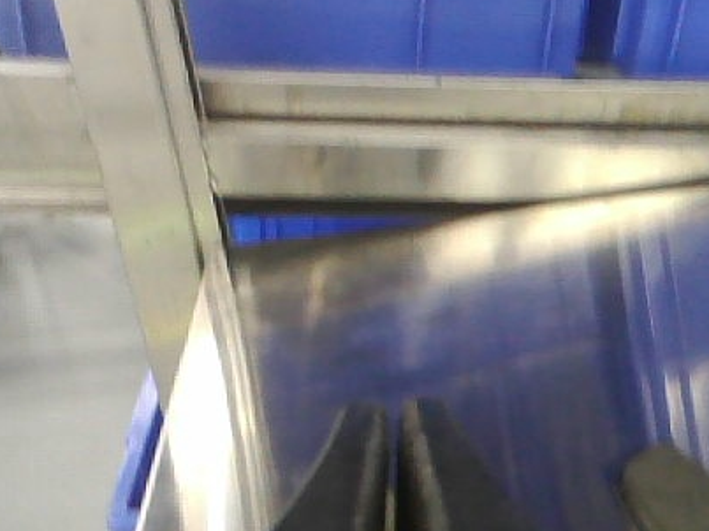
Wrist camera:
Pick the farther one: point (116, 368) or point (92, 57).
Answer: Point (116, 368).
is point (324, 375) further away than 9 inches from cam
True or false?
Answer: True.
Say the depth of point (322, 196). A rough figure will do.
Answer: Around 22 inches.
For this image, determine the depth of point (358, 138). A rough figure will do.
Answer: Around 21 inches.
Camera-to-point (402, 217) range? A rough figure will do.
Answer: Around 22 inches.
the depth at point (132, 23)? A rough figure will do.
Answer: Around 19 inches.
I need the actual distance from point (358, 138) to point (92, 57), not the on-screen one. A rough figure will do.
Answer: Around 6 inches.
